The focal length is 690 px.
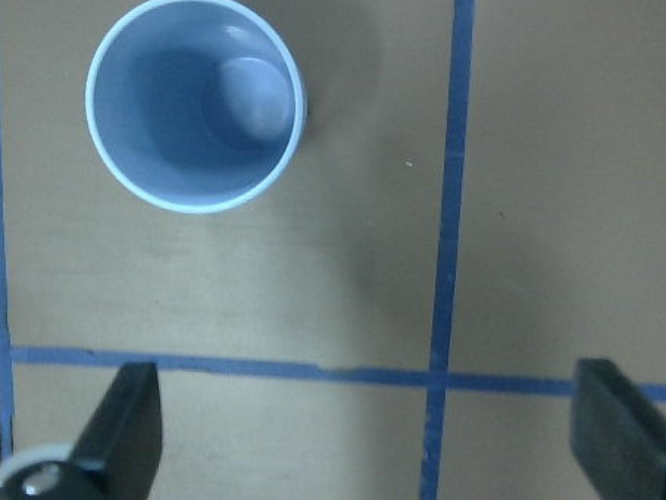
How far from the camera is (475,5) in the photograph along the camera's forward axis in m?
0.324

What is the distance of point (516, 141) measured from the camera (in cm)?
33.8

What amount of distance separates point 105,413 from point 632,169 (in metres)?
0.293

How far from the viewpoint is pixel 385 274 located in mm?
357

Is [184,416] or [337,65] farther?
[184,416]

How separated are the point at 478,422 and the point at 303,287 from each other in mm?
118

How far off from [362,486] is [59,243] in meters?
0.210

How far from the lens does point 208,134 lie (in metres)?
0.343

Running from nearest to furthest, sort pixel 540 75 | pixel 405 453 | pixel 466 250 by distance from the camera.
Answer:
pixel 540 75, pixel 466 250, pixel 405 453

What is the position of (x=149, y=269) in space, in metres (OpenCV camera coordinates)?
(-0.098, 0.011, 0.365)

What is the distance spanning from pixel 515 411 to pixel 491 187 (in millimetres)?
120

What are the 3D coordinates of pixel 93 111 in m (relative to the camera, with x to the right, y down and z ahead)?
(-0.086, -0.050, 0.242)

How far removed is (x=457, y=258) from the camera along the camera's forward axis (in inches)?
13.90

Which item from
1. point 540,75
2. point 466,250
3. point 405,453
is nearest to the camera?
point 540,75

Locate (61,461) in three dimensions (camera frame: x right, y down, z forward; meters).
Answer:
(-0.043, 0.033, 0.110)

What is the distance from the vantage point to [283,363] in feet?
1.220

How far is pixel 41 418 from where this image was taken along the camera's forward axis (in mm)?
388

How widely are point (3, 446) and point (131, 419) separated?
1.049 ft

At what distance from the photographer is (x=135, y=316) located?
0.371 metres

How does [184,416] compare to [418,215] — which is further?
[184,416]

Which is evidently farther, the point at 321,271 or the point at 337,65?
the point at 321,271

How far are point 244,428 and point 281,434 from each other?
0.067 feet

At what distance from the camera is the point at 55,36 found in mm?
340
